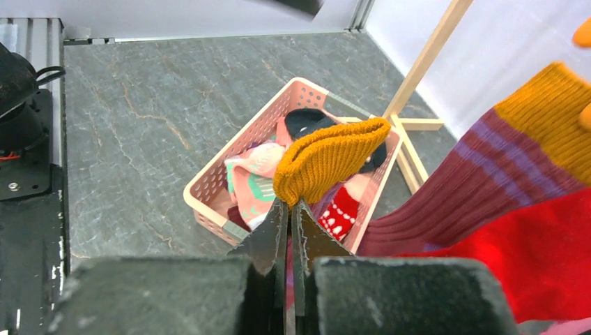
Depth of the spot at pixel [83, 45] from the viewer? Tell me briefly.
56.9 cm or so.

Say the depth of the spot at pixel [94, 219]. Tell me briefly.
Close to 38.9 cm.

What is the distance between the spot at pixel [94, 219] and the spot at pixel [278, 77], measured point to point? Tell me briefly.
Straight line: 42.3 cm.

Work out whether the spot at pixel [200, 163] or the spot at pixel [281, 30] is the more distant one. Tell me briefly.
The spot at pixel [281, 30].

Distance from the spot at pixel [200, 163] to the spot at pixel [83, 45]? Tell me briefly.
Around 35.3 cm.

What is the true 3D distance from the spot at pixel [145, 42] to the spot at pixel [86, 52]? Tell me briefly.
I get 10.9 cm.

